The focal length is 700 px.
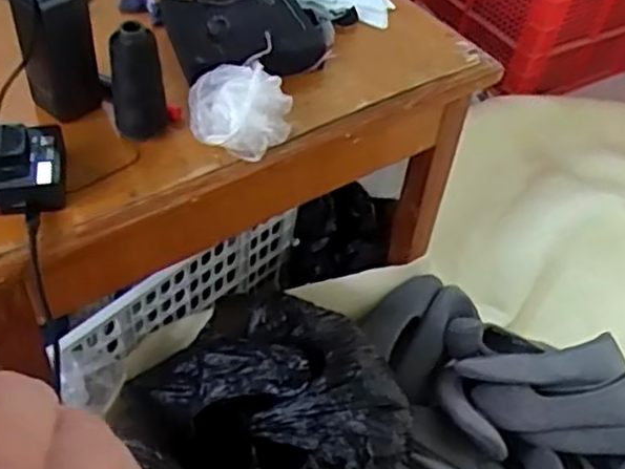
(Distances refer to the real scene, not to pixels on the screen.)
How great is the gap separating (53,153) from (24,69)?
0.360 feet

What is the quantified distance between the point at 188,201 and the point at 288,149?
0.113m

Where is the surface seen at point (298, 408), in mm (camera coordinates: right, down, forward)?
(-17, 214, 867)

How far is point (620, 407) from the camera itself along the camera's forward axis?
93.1cm

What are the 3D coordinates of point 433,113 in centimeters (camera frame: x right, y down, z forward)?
(13.9, -13.9, 79.9)

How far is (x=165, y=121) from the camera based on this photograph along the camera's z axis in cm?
68.9

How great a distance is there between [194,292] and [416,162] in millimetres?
403

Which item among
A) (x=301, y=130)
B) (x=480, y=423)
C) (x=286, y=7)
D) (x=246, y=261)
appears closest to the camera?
(x=301, y=130)

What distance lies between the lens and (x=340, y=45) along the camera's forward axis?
791 millimetres

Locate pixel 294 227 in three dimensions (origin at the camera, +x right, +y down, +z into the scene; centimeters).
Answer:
(-3.0, -1.3, 117.5)

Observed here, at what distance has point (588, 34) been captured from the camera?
63.25 inches

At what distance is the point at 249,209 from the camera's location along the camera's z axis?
722mm

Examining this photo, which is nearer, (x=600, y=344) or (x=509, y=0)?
(x=600, y=344)

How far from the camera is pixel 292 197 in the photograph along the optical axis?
75.4 centimetres

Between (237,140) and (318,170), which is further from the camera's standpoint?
(318,170)

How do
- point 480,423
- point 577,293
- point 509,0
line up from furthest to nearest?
point 509,0 > point 577,293 > point 480,423

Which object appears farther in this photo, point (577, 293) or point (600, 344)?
point (577, 293)

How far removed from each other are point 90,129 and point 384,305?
1.718ft

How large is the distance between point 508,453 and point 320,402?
11.05 inches

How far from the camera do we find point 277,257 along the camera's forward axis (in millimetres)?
1198

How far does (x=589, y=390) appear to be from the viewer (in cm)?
94.1

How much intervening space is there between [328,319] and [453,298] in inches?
9.45

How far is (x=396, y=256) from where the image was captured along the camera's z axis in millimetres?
1043
